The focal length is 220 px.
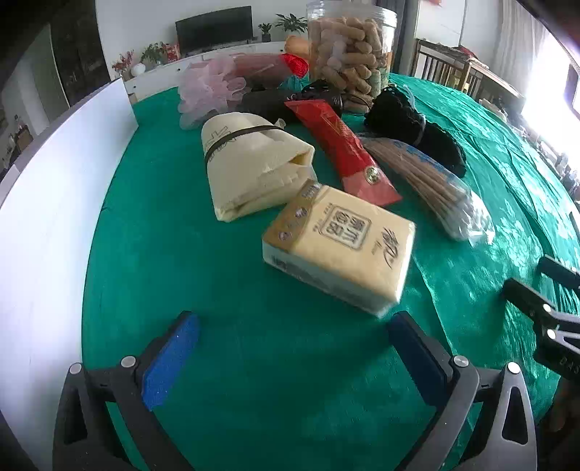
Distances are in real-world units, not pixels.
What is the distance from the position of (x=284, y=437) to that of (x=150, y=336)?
89 mm

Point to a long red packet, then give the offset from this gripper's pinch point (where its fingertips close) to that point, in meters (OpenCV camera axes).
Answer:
(341,149), offset (0.035, -0.107, 0.019)

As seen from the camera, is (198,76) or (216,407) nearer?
(216,407)

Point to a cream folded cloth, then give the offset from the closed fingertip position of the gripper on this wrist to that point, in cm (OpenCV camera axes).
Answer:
[250,167], offset (-2.6, -8.5, -0.1)

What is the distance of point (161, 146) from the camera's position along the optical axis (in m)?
0.205

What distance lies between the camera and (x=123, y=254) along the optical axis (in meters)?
0.130

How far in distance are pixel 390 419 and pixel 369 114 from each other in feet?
0.825

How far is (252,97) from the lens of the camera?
189mm

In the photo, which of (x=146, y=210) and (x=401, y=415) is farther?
(x=146, y=210)

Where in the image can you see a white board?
(54, 203)

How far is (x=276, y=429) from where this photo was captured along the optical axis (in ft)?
0.259

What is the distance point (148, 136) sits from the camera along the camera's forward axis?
0.743ft

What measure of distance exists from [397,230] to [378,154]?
0.081 m

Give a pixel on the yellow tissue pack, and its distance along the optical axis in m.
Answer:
[341,246], 0.104 m

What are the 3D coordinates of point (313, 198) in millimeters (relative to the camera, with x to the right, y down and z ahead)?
(11, -28, 122)

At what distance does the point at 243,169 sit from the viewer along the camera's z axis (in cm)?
13.0

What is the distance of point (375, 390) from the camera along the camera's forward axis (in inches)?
3.46

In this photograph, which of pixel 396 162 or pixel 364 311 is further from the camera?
pixel 396 162

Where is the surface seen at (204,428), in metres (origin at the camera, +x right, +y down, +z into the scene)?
(-0.044, 0.088, 0.077)

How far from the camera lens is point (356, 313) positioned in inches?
4.33

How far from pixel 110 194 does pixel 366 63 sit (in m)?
0.307
